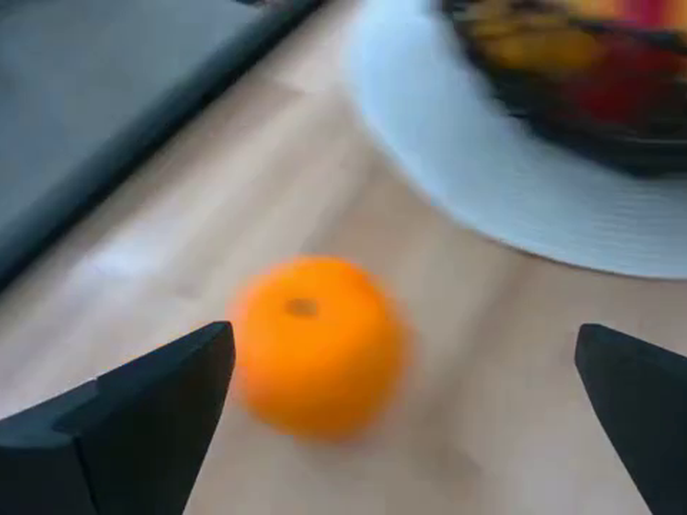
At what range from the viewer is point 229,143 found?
360 mm

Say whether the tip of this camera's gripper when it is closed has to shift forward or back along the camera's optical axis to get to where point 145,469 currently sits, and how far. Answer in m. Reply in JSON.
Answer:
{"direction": "back", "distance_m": 0.035}

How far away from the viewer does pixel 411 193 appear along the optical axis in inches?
12.34

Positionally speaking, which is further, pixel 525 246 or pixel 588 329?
pixel 525 246

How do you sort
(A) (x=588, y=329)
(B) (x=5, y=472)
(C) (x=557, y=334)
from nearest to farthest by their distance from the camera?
(B) (x=5, y=472) → (A) (x=588, y=329) → (C) (x=557, y=334)

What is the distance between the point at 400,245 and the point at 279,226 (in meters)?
0.082

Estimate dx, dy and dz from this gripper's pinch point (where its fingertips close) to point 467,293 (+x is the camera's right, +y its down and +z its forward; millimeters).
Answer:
(58, 1, 164)

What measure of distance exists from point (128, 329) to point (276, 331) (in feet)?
0.432

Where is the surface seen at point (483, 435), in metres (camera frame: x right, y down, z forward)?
(0.071, 0.090, 0.230)

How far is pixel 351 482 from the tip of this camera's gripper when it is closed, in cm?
15.0

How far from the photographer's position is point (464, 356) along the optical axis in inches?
9.95

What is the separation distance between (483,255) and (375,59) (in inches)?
7.64

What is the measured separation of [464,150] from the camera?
0.315 meters

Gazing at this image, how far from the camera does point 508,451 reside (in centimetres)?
22.4

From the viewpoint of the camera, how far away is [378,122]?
0.346 meters

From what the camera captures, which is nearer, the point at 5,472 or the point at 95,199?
the point at 5,472

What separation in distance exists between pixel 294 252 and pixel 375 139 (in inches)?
4.23

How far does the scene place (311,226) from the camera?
0.311 metres

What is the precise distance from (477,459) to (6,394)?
26.3cm

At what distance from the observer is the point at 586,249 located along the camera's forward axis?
0.865ft

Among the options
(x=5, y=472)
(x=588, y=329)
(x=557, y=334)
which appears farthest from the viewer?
(x=557, y=334)

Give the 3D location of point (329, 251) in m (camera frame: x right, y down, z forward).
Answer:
(-0.008, -0.004, 0.300)

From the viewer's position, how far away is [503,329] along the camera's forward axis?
25.7 centimetres

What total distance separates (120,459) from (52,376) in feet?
0.813

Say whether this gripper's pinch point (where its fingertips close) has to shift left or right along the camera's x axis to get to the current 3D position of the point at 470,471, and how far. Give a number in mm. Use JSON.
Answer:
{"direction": "right", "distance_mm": 47}

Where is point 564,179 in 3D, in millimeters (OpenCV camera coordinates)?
(141, -50, 288)

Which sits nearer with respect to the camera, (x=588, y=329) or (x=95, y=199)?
(x=588, y=329)
